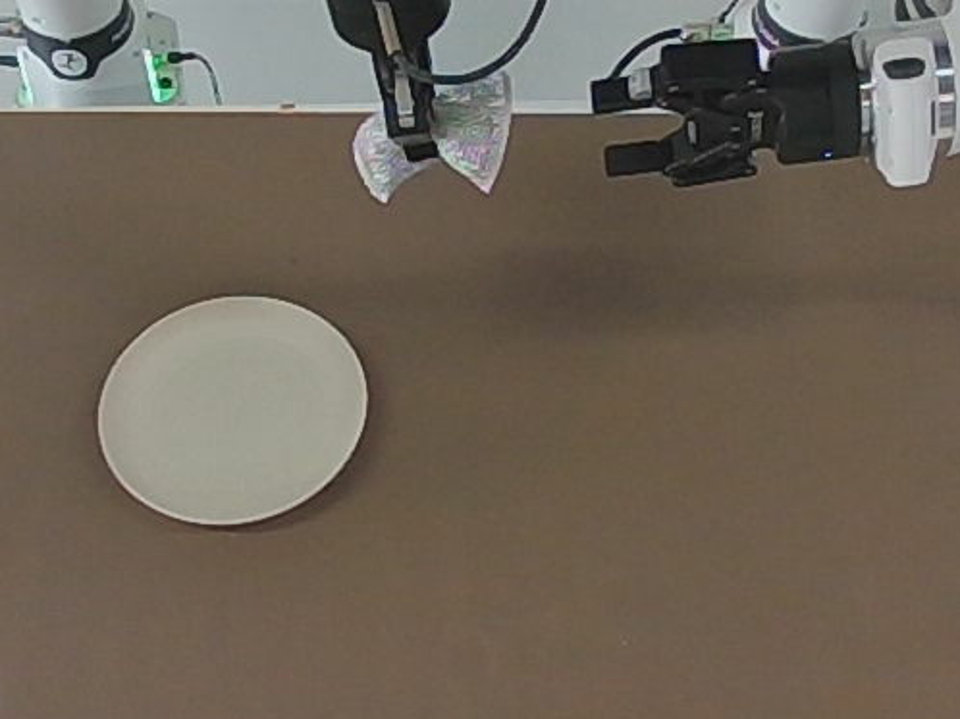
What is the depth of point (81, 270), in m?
1.116
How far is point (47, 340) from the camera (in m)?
1.071
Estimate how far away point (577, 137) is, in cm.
123.6
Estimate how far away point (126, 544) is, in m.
0.954
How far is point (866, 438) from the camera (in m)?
1.022
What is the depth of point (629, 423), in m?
1.032
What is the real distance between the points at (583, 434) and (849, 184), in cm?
41.3
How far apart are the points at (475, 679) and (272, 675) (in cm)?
15.3
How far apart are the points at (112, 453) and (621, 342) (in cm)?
45.8
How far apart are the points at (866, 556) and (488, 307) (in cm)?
39.2
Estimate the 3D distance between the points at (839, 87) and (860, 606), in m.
0.430
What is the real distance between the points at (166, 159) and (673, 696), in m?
0.716
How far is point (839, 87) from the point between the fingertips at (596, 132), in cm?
15.6
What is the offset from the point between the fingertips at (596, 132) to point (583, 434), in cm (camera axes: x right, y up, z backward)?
1.8, -22.1, -23.2
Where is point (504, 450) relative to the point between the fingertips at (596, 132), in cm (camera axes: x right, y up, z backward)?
-5.1, -23.3, -22.5
